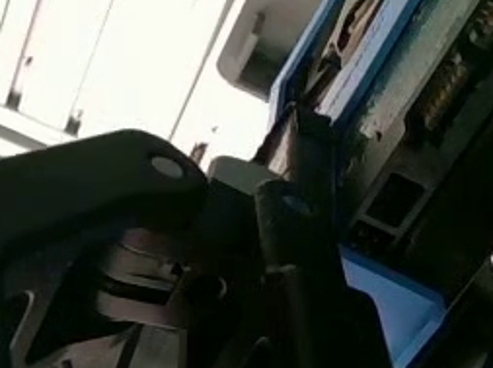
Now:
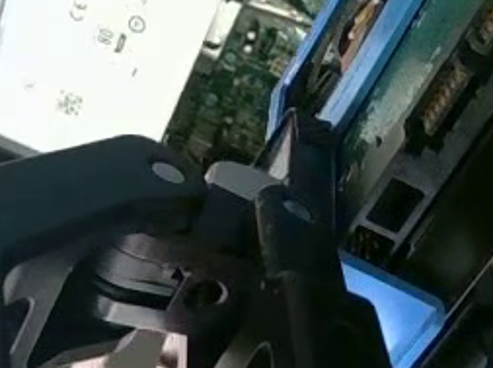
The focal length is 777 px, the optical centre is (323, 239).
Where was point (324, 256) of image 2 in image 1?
on the gripper
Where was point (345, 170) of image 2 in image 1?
moved
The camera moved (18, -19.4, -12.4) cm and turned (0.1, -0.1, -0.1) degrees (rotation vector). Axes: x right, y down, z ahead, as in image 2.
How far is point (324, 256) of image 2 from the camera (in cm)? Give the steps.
Match in image 1: it moves with the camera, so can't triangulate
Depth by eye ≈ 10.7 cm
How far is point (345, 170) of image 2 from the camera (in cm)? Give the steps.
Match in image 1: it moved, so can't triangulate
Depth by eye ≈ 14.3 cm
